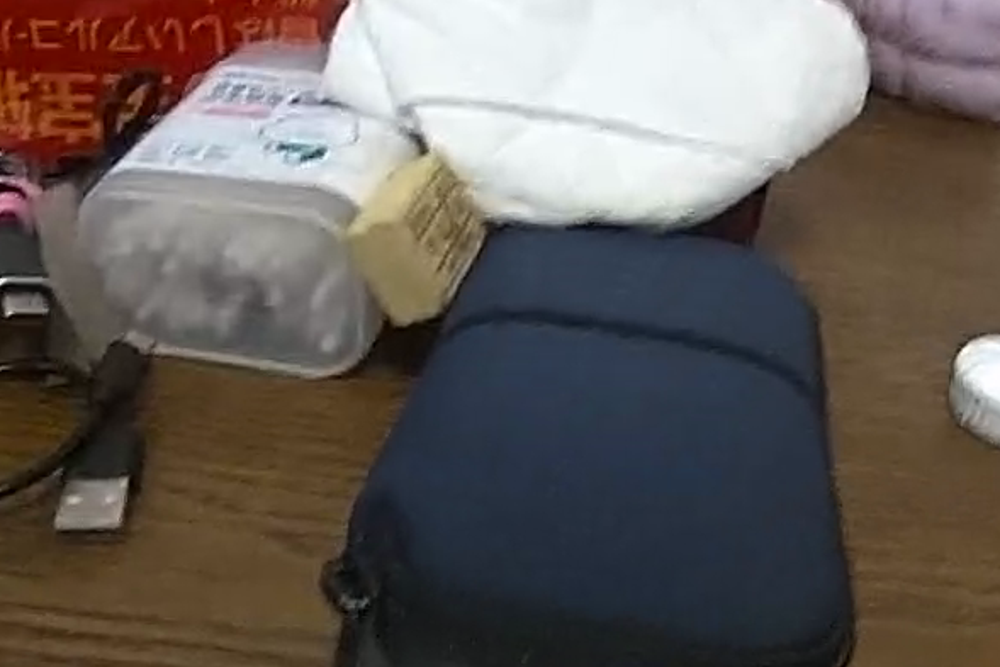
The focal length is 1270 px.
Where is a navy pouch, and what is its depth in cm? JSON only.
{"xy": [598, 549], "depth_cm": 16.3}
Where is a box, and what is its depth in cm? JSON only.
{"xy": [33, 51], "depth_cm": 31.7}
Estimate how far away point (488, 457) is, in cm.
17.6
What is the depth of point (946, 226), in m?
0.324
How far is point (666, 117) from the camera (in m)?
0.250
